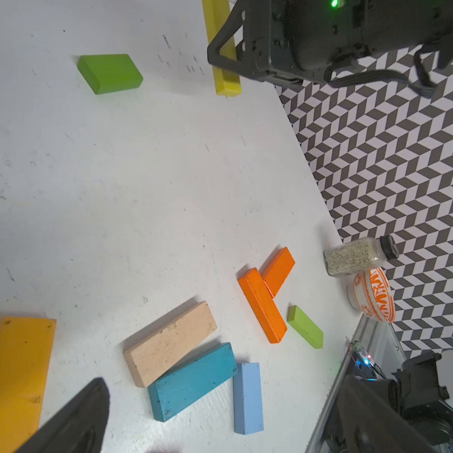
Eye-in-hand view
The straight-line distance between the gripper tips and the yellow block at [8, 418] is 13.4 centimeters.
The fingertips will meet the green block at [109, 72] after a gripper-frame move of 10.3 centimeters left, 10.7 centimeters up and 24.6 centimeters forward.
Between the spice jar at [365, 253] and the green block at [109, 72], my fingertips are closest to the green block.
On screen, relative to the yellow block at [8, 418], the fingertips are higher.
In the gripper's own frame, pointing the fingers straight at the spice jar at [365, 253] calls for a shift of 26.8 centimeters right and 14.3 centimeters down.
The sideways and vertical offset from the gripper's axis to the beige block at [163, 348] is 4.0 centimeters left and 9.5 centimeters down.
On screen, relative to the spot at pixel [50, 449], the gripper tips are higher.
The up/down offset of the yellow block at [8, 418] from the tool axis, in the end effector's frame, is 6.4 centimeters down.
